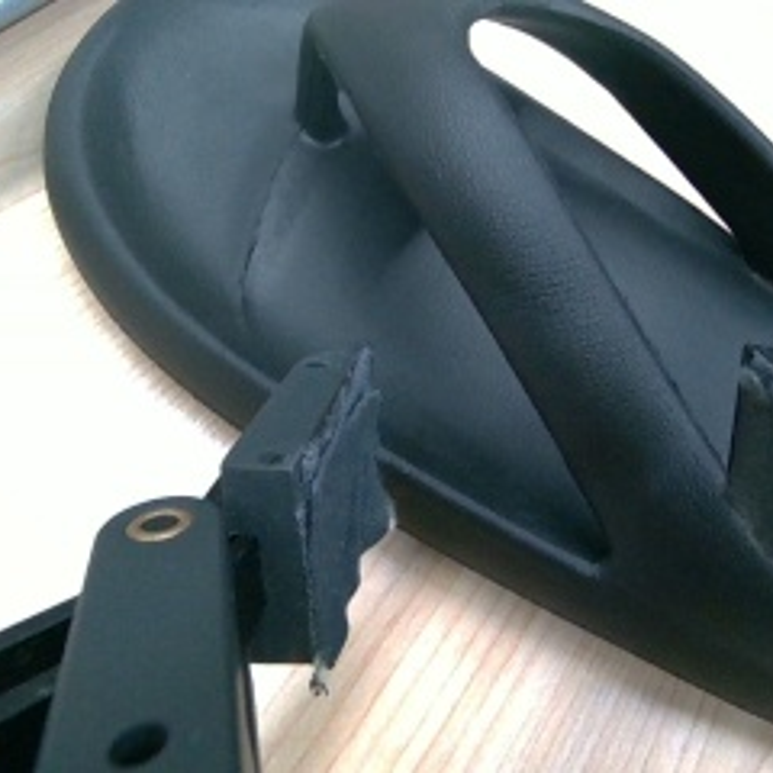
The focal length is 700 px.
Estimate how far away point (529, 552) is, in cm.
13.8
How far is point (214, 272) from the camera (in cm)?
15.1
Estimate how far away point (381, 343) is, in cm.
15.2
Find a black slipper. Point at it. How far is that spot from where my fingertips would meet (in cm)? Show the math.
Where the fingertips would meet: at (549, 426), depth ≈ 11.2 cm
Black slipper: at (565, 268), depth ≈ 12.7 cm
Forward = object depth − fingertip depth = 12.7 − 11.2 = 1.5 cm
Right of the fingertips ≈ 0.4 cm
Down from the fingertips ≈ -2.8 cm
Distance = √(forward² + right² + down²) = √(1.5² + 0.4² + (-2.8)²) = 3.2 cm
